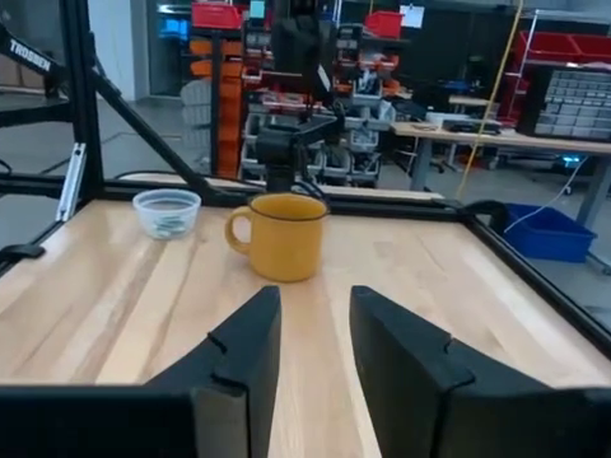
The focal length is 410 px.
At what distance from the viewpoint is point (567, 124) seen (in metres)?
2.448

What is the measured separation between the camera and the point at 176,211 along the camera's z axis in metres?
0.616

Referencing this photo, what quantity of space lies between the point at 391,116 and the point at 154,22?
12.381 ft

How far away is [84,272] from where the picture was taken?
0.518 m

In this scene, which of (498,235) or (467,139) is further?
(467,139)

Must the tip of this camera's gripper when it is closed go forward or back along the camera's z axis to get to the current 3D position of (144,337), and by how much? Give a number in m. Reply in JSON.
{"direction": "forward", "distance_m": 0.309}

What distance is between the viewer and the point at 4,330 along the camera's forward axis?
0.400 metres

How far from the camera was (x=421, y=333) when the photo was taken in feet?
0.256

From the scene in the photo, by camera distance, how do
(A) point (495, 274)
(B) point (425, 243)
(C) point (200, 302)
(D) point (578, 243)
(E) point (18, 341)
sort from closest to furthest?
(E) point (18, 341) < (C) point (200, 302) < (A) point (495, 274) < (B) point (425, 243) < (D) point (578, 243)

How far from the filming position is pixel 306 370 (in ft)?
1.325

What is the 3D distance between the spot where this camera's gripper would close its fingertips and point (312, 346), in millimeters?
346

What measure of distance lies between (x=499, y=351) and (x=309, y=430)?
24.7 centimetres

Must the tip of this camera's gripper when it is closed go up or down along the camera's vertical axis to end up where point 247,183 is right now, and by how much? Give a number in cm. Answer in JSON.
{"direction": "up", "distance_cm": 12.0}

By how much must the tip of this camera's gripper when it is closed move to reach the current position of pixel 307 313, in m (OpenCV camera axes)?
(-0.001, 0.082, 0.383)

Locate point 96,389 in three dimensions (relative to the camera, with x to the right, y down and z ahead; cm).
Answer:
(-1.8, 1.4, 3.4)

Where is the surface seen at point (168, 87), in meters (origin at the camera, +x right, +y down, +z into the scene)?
(-1.725, -1.785, 5.050)

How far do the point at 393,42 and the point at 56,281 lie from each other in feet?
7.160

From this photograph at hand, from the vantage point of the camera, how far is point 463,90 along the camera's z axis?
386.2 centimetres

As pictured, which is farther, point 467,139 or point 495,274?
point 467,139

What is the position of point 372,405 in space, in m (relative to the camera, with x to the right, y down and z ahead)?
(0.014, 0.038, 0.089)

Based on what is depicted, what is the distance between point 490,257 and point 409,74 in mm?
3637

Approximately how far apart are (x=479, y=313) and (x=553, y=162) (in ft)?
15.888

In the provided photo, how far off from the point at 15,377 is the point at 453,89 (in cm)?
406.3

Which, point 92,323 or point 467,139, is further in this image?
point 467,139

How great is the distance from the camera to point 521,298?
57.9 centimetres

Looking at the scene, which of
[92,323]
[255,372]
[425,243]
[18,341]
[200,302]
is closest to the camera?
[255,372]

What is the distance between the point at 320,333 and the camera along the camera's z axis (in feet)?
1.507
